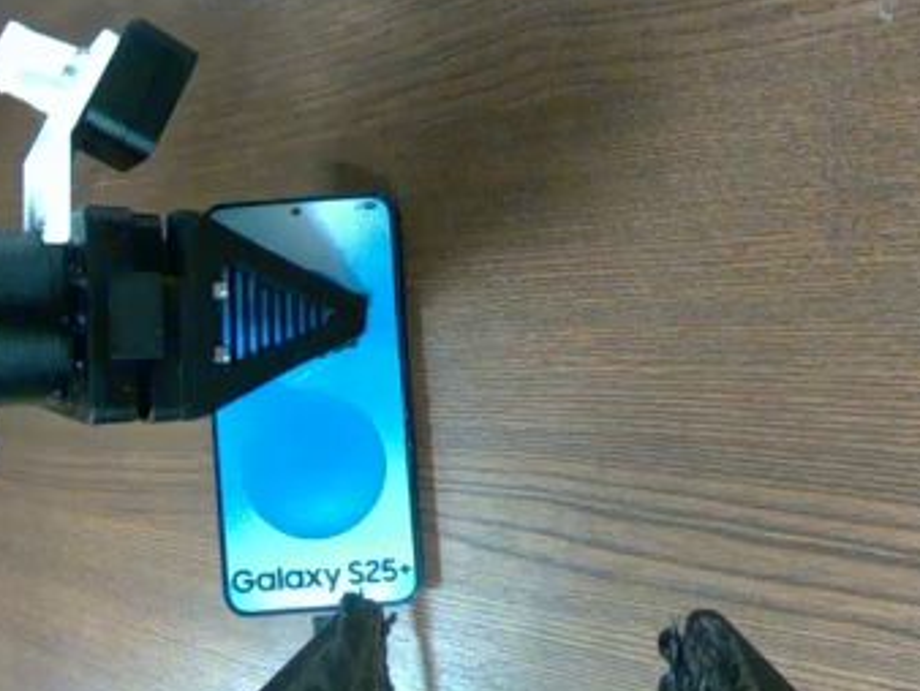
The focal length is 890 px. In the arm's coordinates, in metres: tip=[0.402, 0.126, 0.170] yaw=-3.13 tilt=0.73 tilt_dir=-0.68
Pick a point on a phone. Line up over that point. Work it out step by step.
Phone: at (314, 436)
Where the gripper would land: (907, 458)
Gap right in the picture ≈ -0.210 m
Gap up in the picture ≈ -0.007 m (as if seen from straight overhead; perspective puts the point's pixel above the landing spot)
Picture right, in the arm's axes = (cos(yaw), sin(yaw)) = (cos(-3.13), sin(-3.13)) = (-1.000, -0.012)
Picture up, in the arm's axes = (-sin(yaw), cos(yaw)) = (0.012, -1.000)
Move = gap right · picture right + gap up · picture up = -0.210 · (-1.000, -0.012) + (-0.007) · (0.012, -1.000) = (0.210, 0.010) m
Target = tip + move = (0.402, 0.126) + (0.210, 0.010) = (0.612, 0.136) m
Length of the move = √(0.210² + 0.010²) = 0.210 m
Lined up to begin with (within 0.02 m)? 0.210 ≥ 0.02, so no
